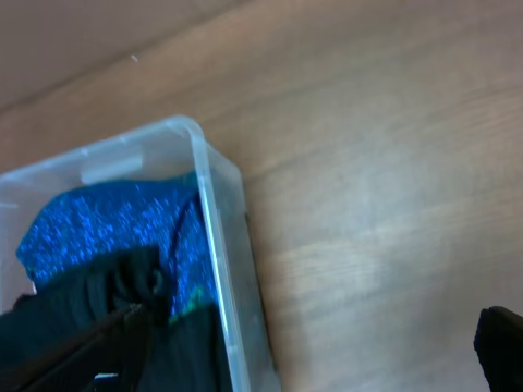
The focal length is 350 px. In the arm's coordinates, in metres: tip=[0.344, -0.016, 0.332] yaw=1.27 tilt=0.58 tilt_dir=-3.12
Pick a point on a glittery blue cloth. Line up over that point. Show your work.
Glittery blue cloth: at (118, 216)
Spot straight below the gripper: (372, 256)
Error right in the image ≈ -0.266 m
Error up in the image ≈ 0.044 m
Image right, in the arm's axes = (cos(yaw), sin(yaw)) = (cos(1.27), sin(1.27)) = (0.296, 0.955)
Image up, in the arm's axes = (-sin(yaw), cos(yaw)) = (-0.955, 0.296)
Move = error right · image right + error up · image up = -0.266 · (0.296, 0.955) + 0.044 · (-0.955, 0.296) = (-0.121, -0.241) m
New position = tip + move = (0.344, -0.016) + (-0.121, -0.241) = (0.223, -0.257) m
Length of the move = √((-0.121)² + (-0.241)²) = 0.270 m
Already lined up (within 0.02 m)? 0.270 ≥ 0.02, so no
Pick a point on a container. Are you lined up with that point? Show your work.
Container: at (161, 150)
Spot straight below the gripper: (372, 256)
Error right in the image ≈ -0.237 m
Error up in the image ≈ 0.121 m
Image right, in the arm's axes = (cos(yaw), sin(yaw)) = (cos(1.27), sin(1.27)) = (0.296, 0.955)
Image up, in the arm's axes = (-sin(yaw), cos(yaw)) = (-0.955, 0.296)
Move = error right · image right + error up · image up = -0.237 · (0.296, 0.955) + 0.121 · (-0.955, 0.296) = (-0.186, -0.191) m
New position = tip + move = (0.344, -0.016) + (-0.186, -0.191) = (0.158, -0.207) m
Length of the move = √((-0.186)² + (-0.191)²) = 0.267 m
Lined up (within 0.02 m)? 0.267 ≥ 0.02, so no
